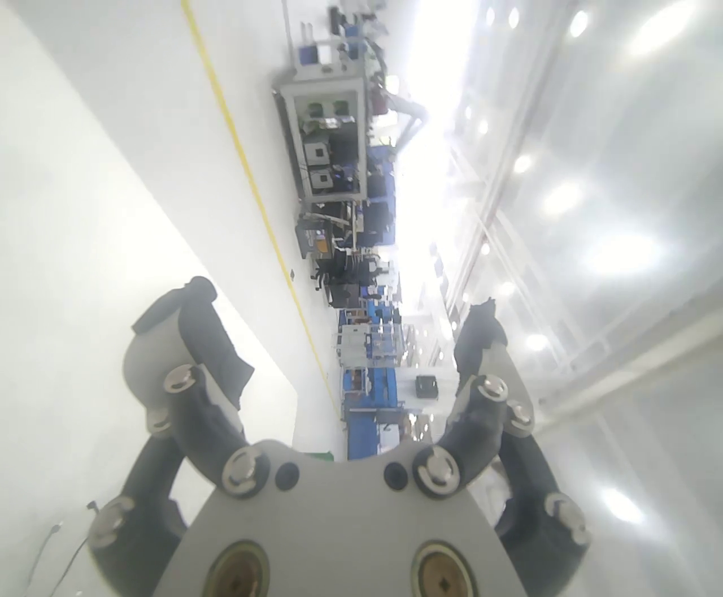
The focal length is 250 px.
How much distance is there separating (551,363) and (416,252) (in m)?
3.710

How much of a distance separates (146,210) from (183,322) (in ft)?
1.090

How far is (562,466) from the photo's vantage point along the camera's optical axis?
444.3 centimetres

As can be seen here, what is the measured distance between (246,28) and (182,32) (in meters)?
0.968

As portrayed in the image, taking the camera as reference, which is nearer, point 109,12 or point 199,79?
point 109,12

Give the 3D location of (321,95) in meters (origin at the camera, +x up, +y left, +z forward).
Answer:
(2.005, 0.266, 2.524)

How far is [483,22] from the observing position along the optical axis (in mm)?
5095

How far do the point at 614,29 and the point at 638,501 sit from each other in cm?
656.7

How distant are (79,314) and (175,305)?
0.250 meters

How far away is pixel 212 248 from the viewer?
149.9 cm

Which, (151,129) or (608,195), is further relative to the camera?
(608,195)

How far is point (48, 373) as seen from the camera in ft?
0.725

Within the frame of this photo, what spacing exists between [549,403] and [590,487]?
49.21 inches

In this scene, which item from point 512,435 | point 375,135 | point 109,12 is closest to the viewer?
point 512,435

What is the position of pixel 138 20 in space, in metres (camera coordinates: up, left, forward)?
(1.172, 0.889, 1.071)

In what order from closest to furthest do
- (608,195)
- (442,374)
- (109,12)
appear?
(109,12) → (608,195) → (442,374)

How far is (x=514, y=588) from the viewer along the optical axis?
47mm

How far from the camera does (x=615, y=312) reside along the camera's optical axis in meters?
3.918

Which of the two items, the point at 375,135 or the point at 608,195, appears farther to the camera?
the point at 608,195

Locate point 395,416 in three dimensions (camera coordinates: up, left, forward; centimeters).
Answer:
(-274.7, -110.1, 578.0)

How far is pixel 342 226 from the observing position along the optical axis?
3.401 m

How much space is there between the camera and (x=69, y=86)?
24.6 centimetres

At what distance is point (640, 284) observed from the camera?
3.598 m
